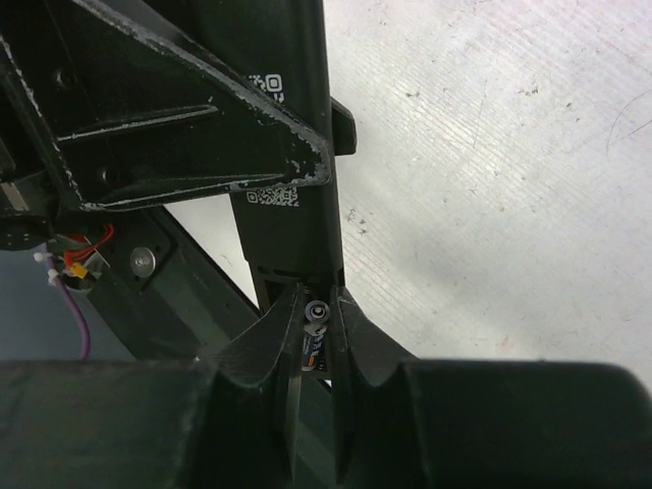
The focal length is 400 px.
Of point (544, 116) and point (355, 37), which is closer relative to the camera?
point (544, 116)

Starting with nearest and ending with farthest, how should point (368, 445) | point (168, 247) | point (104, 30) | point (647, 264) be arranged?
point (368, 445) < point (104, 30) < point (647, 264) < point (168, 247)

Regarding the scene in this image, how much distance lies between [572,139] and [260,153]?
241mm

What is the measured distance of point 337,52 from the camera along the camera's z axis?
0.315 m

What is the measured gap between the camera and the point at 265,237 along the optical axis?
0.140 meters

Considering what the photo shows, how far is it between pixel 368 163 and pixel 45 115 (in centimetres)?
23.1

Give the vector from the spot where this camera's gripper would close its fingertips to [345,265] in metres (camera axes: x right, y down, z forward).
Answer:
(0.021, -0.001, 0.174)

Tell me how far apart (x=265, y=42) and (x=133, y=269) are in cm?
33.8

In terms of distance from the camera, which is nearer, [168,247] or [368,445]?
[368,445]

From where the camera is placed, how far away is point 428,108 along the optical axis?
0.295 m

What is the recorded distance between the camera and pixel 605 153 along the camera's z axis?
25.9 centimetres

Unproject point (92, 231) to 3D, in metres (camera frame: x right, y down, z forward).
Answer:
(-0.224, -0.011, 0.384)

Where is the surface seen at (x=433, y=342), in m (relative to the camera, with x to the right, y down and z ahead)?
(0.083, 0.076, 0.304)

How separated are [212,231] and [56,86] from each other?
25.3 cm

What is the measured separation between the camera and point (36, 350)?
0.445 meters

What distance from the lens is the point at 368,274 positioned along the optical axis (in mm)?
317

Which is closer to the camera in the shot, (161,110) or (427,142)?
(161,110)

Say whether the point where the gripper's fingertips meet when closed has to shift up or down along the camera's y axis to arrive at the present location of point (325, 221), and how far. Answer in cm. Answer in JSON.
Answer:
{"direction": "up", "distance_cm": 2.6}

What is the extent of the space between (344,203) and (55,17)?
0.757 feet

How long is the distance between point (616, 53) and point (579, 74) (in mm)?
23

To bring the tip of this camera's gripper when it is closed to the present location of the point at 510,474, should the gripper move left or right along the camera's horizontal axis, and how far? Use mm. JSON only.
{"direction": "right", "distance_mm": 16}

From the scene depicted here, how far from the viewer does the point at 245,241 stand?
0.146m

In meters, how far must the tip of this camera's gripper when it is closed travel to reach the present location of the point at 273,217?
0.034

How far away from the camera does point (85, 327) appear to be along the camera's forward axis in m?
0.394

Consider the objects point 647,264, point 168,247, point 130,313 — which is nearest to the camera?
point 647,264

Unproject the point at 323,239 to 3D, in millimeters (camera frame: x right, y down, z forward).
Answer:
(0, -1, 134)

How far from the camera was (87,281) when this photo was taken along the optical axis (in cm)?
41.4
